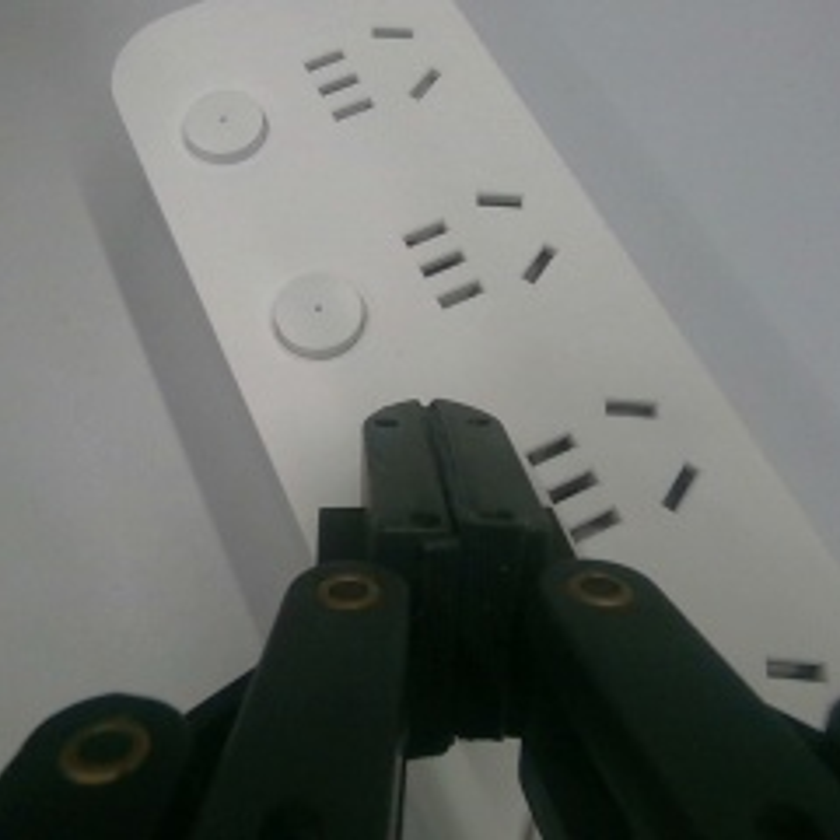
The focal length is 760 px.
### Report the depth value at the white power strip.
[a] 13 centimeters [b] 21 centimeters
a

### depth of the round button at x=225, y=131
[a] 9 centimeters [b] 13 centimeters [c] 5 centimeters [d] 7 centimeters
b

